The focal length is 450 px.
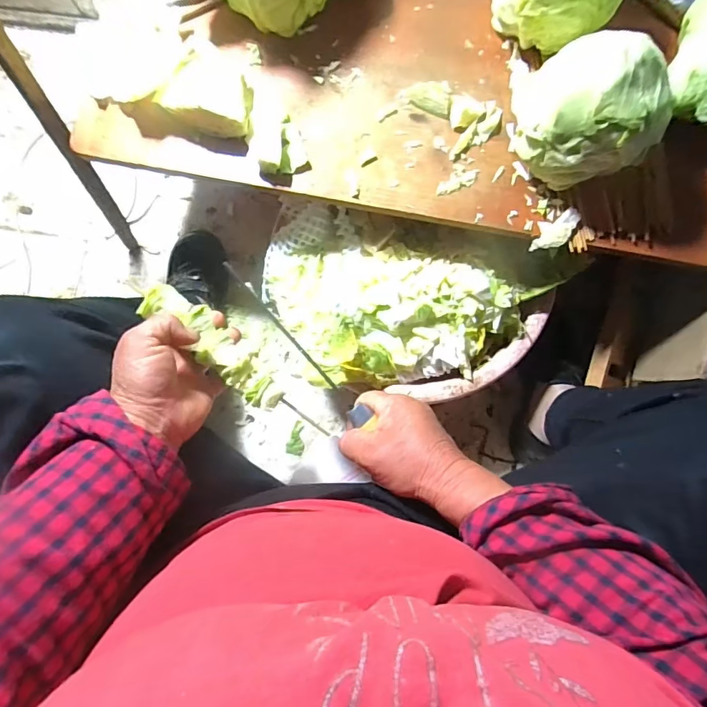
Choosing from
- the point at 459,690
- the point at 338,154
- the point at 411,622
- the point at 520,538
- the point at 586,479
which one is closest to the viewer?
the point at 459,690

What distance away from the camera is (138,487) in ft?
0.973

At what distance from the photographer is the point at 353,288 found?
1.941 feet

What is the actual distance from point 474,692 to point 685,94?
536mm

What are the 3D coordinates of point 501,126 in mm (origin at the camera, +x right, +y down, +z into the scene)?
(167, -257, 507)

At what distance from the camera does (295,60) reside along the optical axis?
52.4 centimetres

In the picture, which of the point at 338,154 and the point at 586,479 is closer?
the point at 586,479

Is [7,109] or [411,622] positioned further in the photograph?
[7,109]

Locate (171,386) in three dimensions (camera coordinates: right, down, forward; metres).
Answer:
(-0.140, 0.026, 0.345)

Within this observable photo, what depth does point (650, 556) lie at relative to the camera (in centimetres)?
29.4

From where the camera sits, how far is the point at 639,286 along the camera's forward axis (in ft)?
2.090

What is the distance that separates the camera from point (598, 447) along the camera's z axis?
0.373 metres

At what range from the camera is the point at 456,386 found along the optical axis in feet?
1.943

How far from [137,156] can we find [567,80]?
18.21 inches

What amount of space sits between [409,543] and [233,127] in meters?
0.454

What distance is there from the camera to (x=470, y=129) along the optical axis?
19.81 inches

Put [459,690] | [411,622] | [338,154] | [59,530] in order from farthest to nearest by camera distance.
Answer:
[338,154]
[59,530]
[411,622]
[459,690]

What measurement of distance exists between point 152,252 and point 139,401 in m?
0.540

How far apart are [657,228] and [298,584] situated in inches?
20.12

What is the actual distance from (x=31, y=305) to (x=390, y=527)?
1.045 feet

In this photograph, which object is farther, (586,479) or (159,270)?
(159,270)

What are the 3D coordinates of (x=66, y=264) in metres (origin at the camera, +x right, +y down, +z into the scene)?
(-0.498, -0.154, 0.778)

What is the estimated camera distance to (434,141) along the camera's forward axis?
1.672ft
